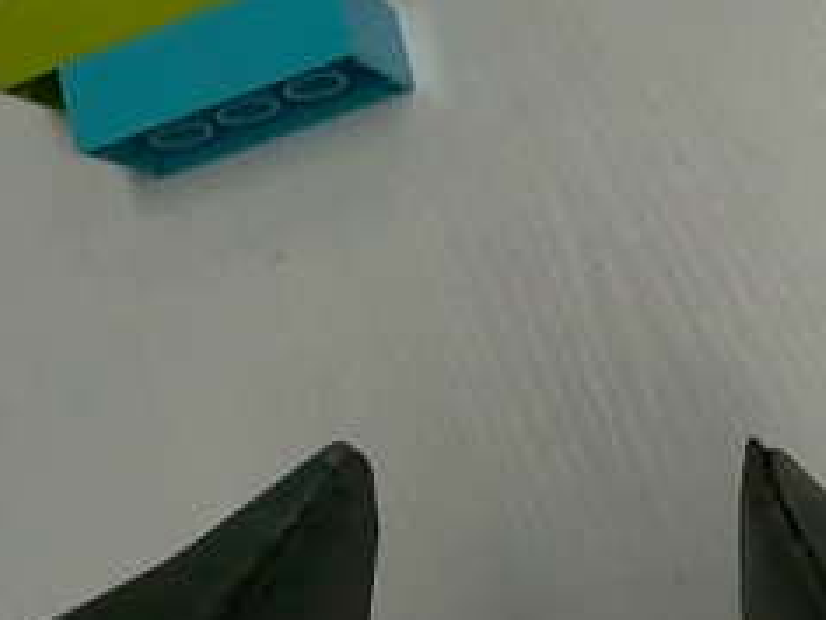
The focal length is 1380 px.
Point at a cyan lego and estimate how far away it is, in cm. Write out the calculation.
Position in the image: (306, 50)
Edges: (73, 125), (392, 10)
Size in the image = √((392 - 73)² + (125 - 10)²) = 339 px
True size ≈ 6.9 cm
Distance = focal length × true size / size in the image = 1380 × 6.9 / 339 = 28.1 cm
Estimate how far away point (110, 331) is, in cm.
30.8
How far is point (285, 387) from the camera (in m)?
0.30
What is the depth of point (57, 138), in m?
0.32
